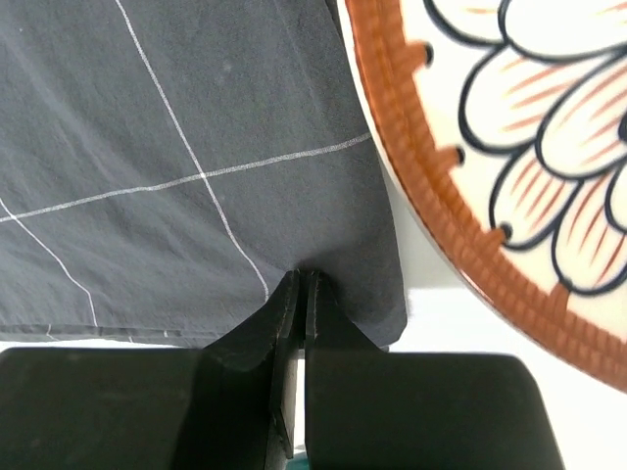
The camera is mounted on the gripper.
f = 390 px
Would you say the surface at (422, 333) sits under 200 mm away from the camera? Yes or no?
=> Yes.
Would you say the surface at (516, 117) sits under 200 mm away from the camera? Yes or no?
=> Yes.
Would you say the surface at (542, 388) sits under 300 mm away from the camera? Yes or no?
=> Yes.
